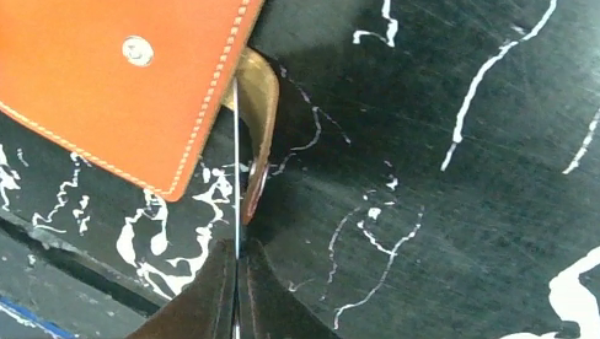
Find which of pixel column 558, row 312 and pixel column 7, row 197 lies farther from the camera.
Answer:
Pixel column 7, row 197.
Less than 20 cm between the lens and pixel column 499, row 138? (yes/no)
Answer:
Yes.
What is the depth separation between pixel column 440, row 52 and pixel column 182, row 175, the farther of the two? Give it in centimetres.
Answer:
About 3.4 cm.
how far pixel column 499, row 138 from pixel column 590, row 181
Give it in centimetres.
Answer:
About 2.5 cm.
